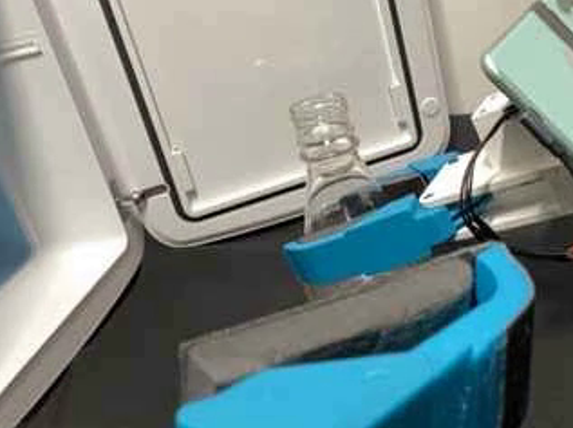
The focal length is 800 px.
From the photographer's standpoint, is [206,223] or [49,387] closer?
[49,387]

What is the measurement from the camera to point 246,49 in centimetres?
61.9

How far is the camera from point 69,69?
0.602m

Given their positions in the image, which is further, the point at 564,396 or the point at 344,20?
the point at 344,20

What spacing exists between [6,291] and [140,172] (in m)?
0.124

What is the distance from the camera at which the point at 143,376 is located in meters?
0.517

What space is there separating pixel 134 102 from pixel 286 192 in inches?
5.32

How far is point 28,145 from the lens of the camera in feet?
2.036

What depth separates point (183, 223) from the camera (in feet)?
2.136

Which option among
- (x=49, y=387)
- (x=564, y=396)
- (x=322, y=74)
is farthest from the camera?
(x=322, y=74)

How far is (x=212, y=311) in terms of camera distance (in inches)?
22.34

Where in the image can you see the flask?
(328, 158)

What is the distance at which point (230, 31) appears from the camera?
612 millimetres

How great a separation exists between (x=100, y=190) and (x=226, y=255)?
105 millimetres

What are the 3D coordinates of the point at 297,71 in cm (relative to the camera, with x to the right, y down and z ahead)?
(0.9, -11.2, 63.3)

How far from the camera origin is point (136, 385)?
0.511 m

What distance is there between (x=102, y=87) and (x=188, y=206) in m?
0.111

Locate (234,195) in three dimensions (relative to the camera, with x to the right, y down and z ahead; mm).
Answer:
(-41, -15, 654)
